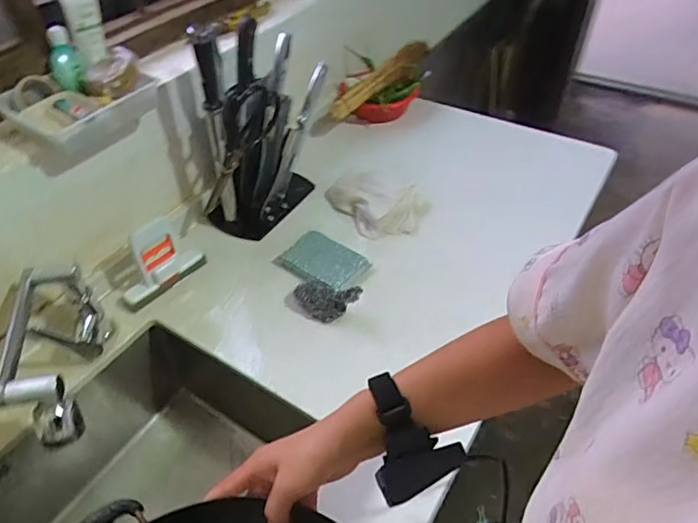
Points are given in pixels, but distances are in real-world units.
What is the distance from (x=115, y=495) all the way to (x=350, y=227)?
1.906 ft

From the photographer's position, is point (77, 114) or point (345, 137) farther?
point (345, 137)

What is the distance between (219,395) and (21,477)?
30.6 cm

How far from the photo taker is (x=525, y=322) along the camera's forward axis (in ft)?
1.248

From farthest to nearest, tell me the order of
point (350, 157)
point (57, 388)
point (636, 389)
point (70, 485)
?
1. point (350, 157)
2. point (70, 485)
3. point (57, 388)
4. point (636, 389)

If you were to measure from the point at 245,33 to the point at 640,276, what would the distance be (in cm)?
67.9

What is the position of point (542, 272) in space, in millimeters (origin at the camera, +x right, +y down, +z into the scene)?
(136, 8, 375)

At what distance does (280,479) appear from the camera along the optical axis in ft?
1.385

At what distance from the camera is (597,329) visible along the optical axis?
327 mm

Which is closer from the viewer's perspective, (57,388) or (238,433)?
(57,388)

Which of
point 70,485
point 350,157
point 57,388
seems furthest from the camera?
point 350,157

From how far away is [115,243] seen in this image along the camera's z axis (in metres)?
0.846

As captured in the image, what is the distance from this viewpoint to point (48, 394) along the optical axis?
0.557 m

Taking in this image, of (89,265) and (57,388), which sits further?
(89,265)

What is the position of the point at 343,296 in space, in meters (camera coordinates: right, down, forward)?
(-0.009, 0.050, 0.760)

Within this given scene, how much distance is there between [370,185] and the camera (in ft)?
3.185

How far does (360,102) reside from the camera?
1.136 m

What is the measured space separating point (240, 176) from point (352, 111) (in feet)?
1.240

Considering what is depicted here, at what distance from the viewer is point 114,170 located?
0.811 m

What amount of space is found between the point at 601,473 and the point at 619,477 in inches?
0.47

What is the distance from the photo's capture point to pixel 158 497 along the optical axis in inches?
31.76

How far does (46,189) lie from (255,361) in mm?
387

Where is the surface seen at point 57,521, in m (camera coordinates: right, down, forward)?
(-0.449, 0.399, 0.776)
